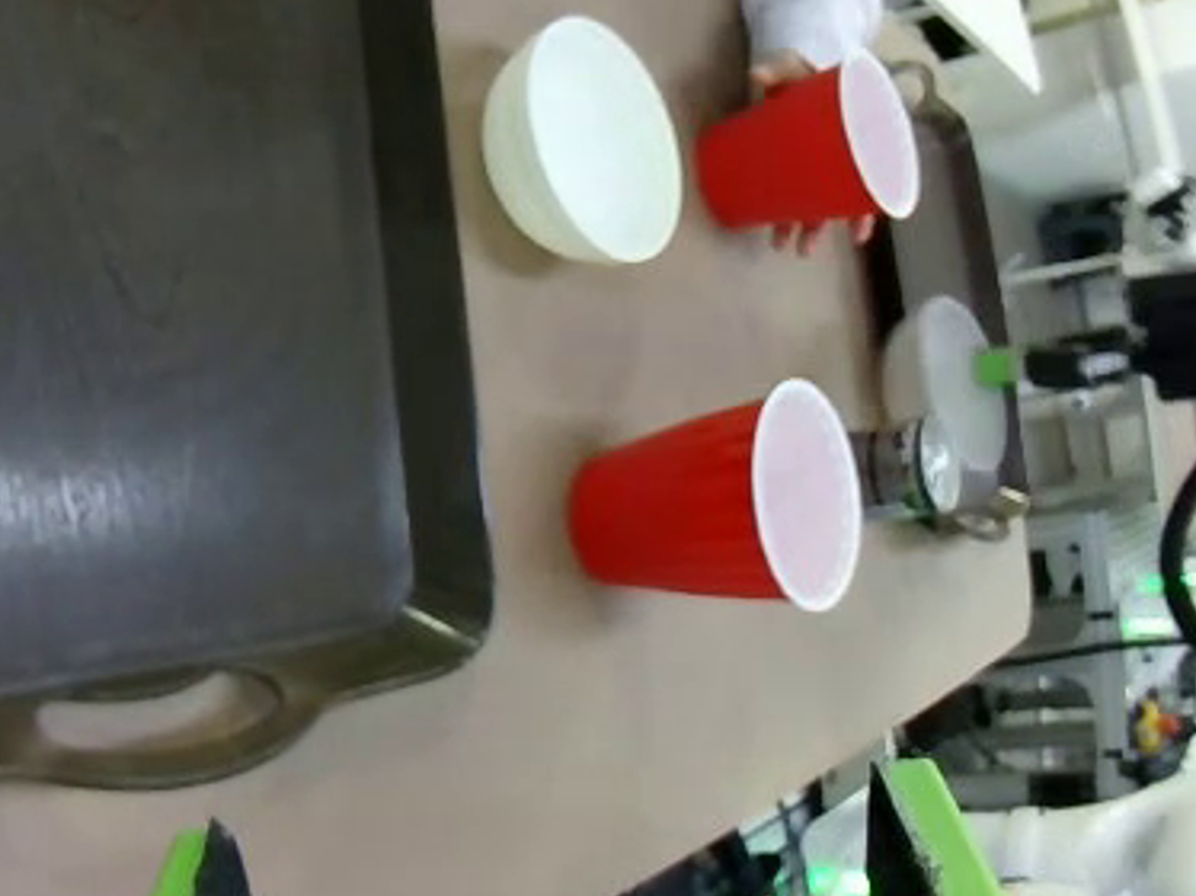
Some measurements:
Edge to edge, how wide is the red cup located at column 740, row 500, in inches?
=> about 3.0 in
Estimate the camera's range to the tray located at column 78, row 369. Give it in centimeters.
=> about 33.8 cm
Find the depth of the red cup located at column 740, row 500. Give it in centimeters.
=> about 45.2 cm
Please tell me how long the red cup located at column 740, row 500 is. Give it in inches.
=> about 5.1 in
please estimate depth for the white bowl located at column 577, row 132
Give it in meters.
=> about 0.490 m
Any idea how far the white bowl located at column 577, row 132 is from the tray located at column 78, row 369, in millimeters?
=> about 244 mm
